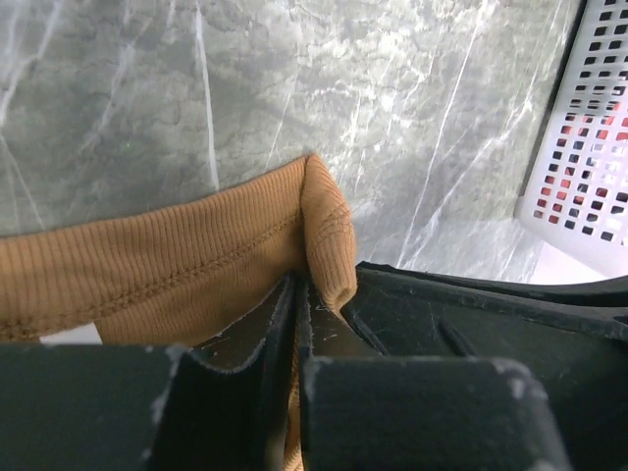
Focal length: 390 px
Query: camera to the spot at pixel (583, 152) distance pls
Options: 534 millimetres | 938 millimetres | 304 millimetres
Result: 304 millimetres
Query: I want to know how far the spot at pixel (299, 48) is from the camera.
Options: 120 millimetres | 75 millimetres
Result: 120 millimetres
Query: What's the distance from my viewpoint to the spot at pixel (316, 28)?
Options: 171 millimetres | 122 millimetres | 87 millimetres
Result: 122 millimetres
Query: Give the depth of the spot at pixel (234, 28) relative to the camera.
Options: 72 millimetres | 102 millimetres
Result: 102 millimetres
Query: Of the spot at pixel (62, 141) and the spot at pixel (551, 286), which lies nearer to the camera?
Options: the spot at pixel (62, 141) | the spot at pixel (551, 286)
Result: the spot at pixel (62, 141)
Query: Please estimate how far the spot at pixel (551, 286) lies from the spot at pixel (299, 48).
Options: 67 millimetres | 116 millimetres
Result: 116 millimetres
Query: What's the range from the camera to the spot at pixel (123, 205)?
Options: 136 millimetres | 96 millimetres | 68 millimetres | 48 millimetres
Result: 96 millimetres
